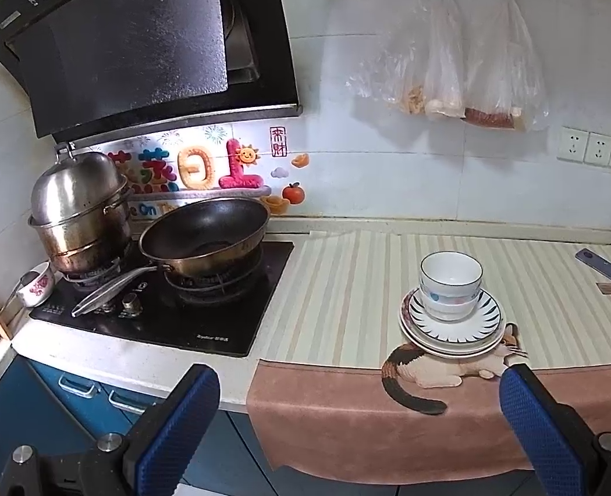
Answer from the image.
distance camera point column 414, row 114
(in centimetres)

The depth of point column 414, row 114 is 76.1 centimetres.

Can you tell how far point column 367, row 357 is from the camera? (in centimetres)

Seen from the camera, point column 367, row 357 lies at a depth of 58.4 centimetres.

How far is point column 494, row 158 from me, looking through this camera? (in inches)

Measured from the camera, point column 494, row 158 is 30.3 inches away.

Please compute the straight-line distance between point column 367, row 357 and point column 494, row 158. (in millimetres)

From point column 367, row 357 to point column 494, row 158 it is 580 millimetres.

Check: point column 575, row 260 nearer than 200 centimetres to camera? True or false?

true

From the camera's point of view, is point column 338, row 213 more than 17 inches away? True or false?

true

